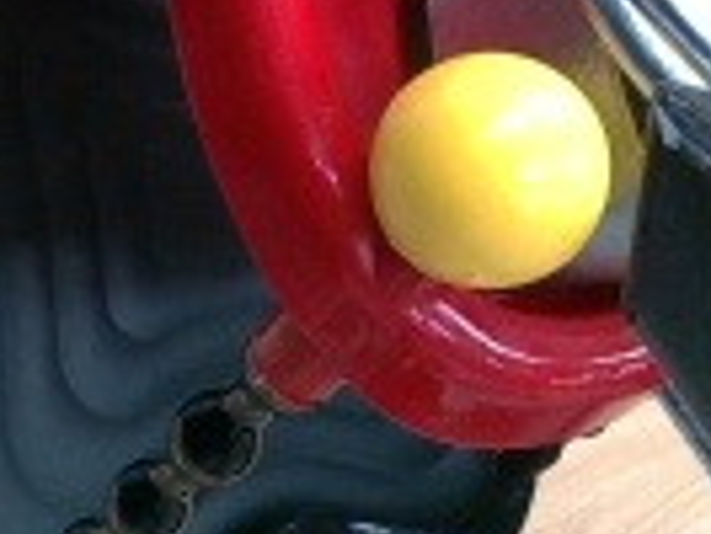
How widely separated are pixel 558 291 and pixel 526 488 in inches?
11.34

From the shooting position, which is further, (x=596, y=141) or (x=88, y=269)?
(x=88, y=269)

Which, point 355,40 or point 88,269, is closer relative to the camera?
point 355,40

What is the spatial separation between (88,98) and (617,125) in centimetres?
24.6

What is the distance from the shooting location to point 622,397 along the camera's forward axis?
195 millimetres

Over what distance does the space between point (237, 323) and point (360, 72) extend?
245 mm

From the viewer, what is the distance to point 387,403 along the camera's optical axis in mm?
179

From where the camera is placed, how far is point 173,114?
1.318 ft

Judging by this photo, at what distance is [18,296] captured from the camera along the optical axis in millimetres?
349

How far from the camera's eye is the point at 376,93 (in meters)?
0.182

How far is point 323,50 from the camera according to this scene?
0.167 metres

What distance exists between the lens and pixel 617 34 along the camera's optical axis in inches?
4.96

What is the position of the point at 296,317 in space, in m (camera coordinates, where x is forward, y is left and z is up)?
(0.172, 0.009, -0.007)

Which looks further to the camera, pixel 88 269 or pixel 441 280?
pixel 88 269

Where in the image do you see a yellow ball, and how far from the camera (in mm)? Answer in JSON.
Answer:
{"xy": [489, 168], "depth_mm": 148}

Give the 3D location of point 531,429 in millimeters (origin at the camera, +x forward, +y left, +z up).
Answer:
(189, -27, -25)

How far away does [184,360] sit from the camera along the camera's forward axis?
1.299ft

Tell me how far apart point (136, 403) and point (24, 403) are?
0.042 metres
